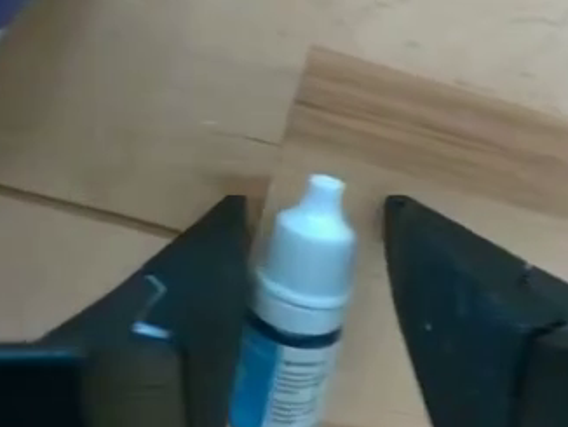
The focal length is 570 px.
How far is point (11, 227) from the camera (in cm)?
10.3
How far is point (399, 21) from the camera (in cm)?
9.9
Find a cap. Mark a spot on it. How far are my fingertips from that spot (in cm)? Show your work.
Where the fingertips would meet: pixel (332, 227), depth ≈ 10.9 cm
Cap: pixel (305, 271), depth ≈ 9.8 cm
Ahead = object depth − fingertip depth = 9.8 − 10.9 = -1.1 cm
Right of the fingertips ≈ -0.6 cm
Down from the fingertips ≈ 0.6 cm
Straight-line distance = √(ahead² + right² + down²) = √((-1.1)² + (-0.6)² + 0.6²) = 1.4 cm
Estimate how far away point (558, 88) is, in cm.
10.3
